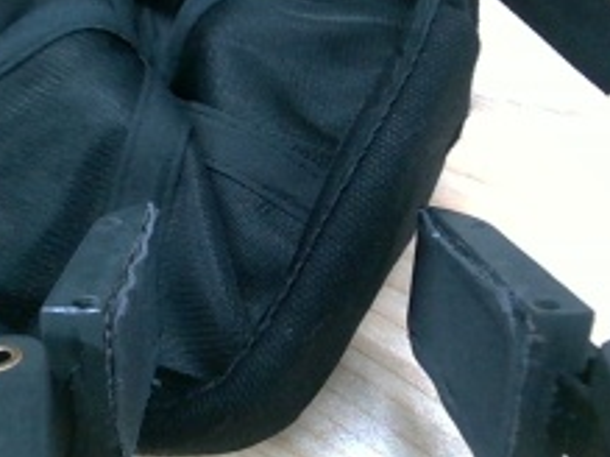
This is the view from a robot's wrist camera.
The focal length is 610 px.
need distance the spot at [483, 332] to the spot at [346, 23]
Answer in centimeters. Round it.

It's about 10 centimeters.

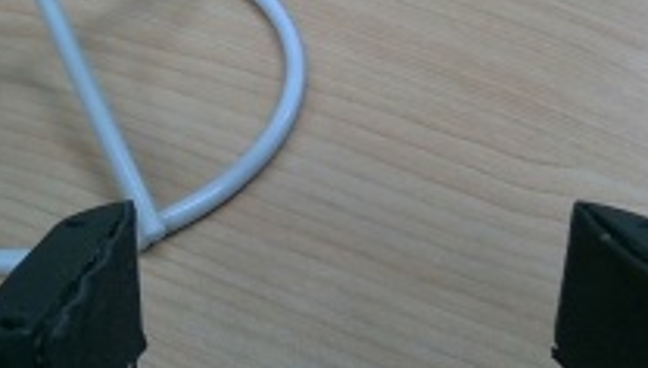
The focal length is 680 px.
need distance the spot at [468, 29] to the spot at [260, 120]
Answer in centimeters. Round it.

It's about 8 centimeters.

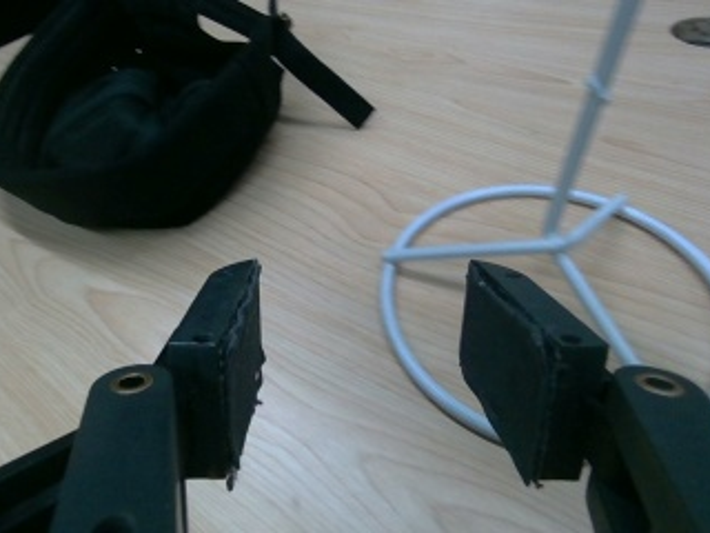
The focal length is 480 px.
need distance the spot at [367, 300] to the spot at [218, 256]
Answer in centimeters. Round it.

It's about 8 centimeters.

